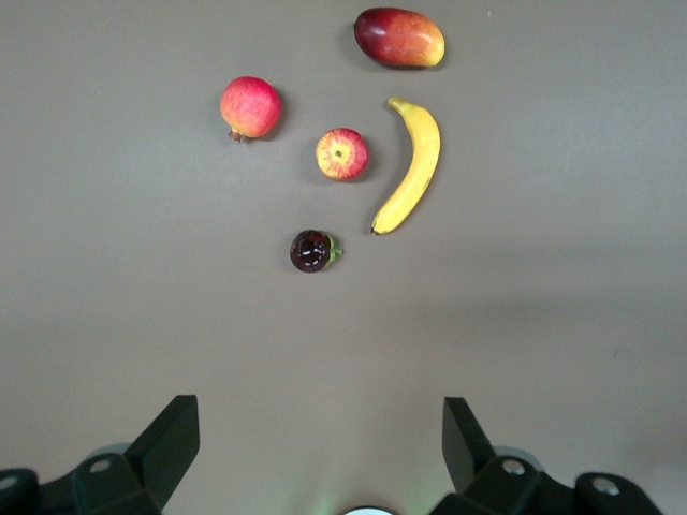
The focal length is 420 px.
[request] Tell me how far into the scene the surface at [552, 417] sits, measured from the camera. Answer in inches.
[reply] 25.7 inches
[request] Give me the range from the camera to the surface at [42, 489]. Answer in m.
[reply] 0.102 meters
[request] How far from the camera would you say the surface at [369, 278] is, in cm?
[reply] 63.4 centimeters
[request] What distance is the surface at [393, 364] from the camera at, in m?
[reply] 0.654 meters
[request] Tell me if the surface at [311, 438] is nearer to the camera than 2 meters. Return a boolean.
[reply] true
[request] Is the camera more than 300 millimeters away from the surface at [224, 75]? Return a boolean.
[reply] true
